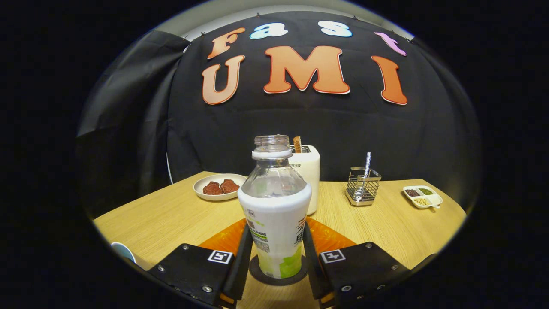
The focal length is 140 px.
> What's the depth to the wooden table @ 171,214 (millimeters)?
267 mm.
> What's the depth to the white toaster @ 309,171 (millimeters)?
266 mm.
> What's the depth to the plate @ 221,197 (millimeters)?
364 mm.
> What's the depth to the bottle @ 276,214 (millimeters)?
84 mm.
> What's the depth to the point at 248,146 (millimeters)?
595 mm.
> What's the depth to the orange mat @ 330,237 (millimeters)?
91 mm.
